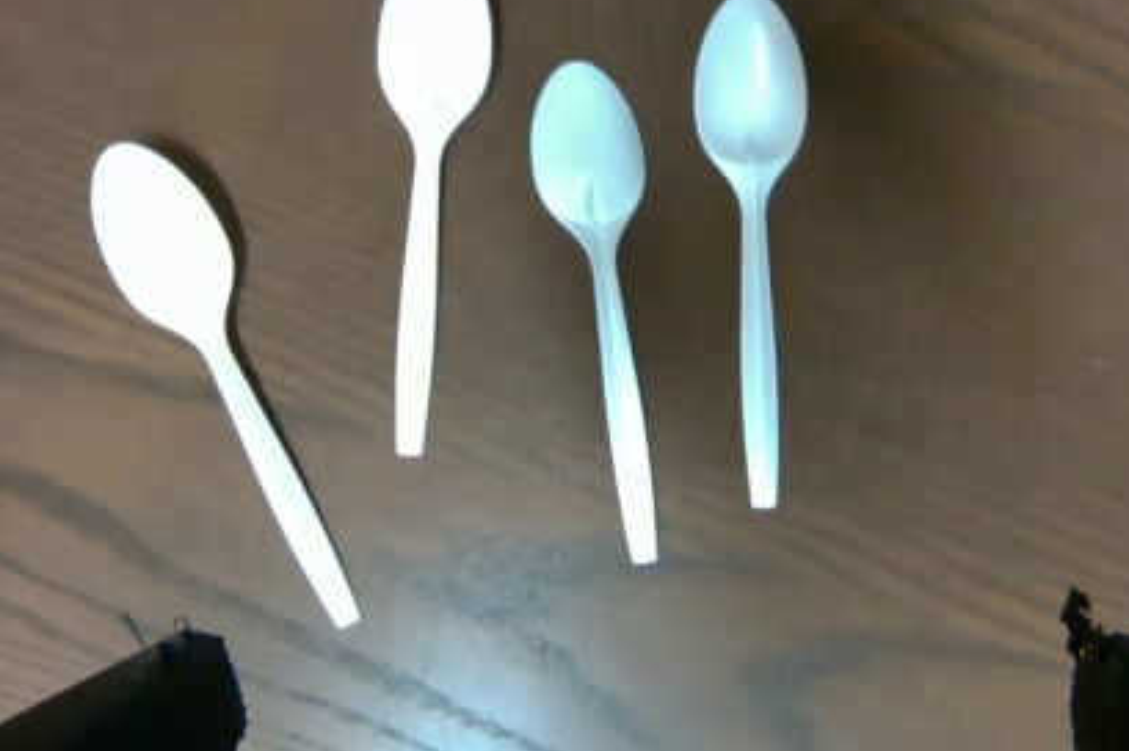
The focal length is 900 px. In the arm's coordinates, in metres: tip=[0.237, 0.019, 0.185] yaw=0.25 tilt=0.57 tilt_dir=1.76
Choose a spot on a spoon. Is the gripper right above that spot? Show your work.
Spoon: pixel (161, 238)
Going straight down, the gripper lands at: (618, 540)
Gap right in the picture ≈ -0.148 m
Gap up in the picture ≈ 0.095 m
Picture right, in the arm's axes = (cos(yaw), sin(yaw)) = (cos(0.25), sin(0.25)) = (0.969, 0.247)
Picture up, in the arm's axes = (-sin(yaw), cos(yaw)) = (-0.247, 0.969)
Move = gap right × picture right + gap up × picture up = -0.148 × (0.969, 0.247) + 0.095 × (-0.247, 0.969) = (-0.167, 0.055) m
Target = tip + move = (0.237, 0.019) + (-0.167, 0.055) = (0.070, 0.074) m
Length of the move = √((-0.167)² + 0.055²) = 0.176 m
Lined up (within 0.02 m)? 0.176 ≥ 0.02, so no
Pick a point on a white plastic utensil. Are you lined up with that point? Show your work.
White plastic utensil: pixel (586, 144)
Going straight down, the gripper lands at: (618, 540)
Gap right in the picture ≈ -0.012 m
Gap up in the picture ≈ 0.129 m
Picture right, in the arm's axes = (cos(yaw), sin(yaw)) = (cos(0.25), sin(0.25)) = (0.969, 0.247)
Picture up, in the arm's axes = (-sin(yaw), cos(yaw)) = (-0.247, 0.969)
Move = gap right × picture right + gap up × picture up = -0.012 × (0.969, 0.247) + 0.129 × (-0.247, 0.969) = (-0.043, 0.122) m
Target = tip + move = (0.237, 0.019) + (-0.043, 0.122) = (0.194, 0.141) m
Length of the move = √((-0.043)² + 0.122²) = 0.129 m
Lined up (within 0.02 m)? 0.129 ≥ 0.02, so no
